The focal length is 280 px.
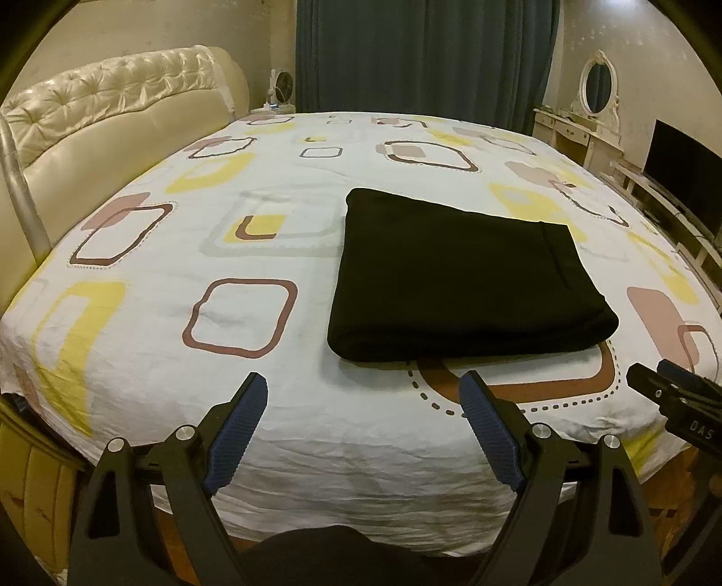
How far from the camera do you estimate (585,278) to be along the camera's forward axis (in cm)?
23.4

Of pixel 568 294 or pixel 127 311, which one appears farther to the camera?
pixel 127 311

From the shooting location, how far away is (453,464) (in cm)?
17.1

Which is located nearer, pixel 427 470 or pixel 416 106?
pixel 427 470

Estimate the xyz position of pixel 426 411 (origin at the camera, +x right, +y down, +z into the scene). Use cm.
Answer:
(4.6, 8.2, 19.1)

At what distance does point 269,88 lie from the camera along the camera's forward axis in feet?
6.004

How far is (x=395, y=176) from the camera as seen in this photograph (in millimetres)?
522

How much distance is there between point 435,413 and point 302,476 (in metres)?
0.110

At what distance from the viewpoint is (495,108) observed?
222.6 centimetres

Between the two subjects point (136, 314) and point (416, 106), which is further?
point (416, 106)

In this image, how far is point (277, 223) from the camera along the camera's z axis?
0.382 m

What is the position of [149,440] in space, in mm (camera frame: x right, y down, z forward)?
(-189, 122, 165)

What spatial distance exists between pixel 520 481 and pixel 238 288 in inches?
11.70

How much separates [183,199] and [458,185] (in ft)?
1.925

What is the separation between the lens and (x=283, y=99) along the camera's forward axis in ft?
6.580

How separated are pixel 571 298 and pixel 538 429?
0.684ft

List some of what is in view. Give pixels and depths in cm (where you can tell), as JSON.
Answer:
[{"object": "oval mirror", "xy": [595, 85]}, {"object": "patterned bed sheet", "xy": [270, 189], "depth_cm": 47.6}, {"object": "TV", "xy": [686, 171]}, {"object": "small fan", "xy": [282, 88], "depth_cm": 195.0}, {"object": "cream tufted headboard", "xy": [118, 107]}]

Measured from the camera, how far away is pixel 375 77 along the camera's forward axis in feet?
6.903
